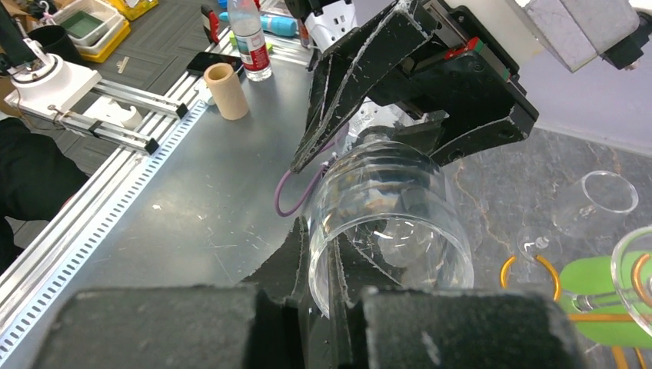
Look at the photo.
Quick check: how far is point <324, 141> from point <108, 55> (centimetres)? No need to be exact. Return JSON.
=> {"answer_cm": 263}
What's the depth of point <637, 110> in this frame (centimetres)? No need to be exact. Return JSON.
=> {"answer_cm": 63}
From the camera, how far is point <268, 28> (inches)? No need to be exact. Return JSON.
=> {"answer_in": 35}
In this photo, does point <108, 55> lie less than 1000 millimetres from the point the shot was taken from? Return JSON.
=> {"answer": false}
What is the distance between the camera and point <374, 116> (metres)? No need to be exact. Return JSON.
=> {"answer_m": 0.48}
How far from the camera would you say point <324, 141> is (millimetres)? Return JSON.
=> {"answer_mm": 207}
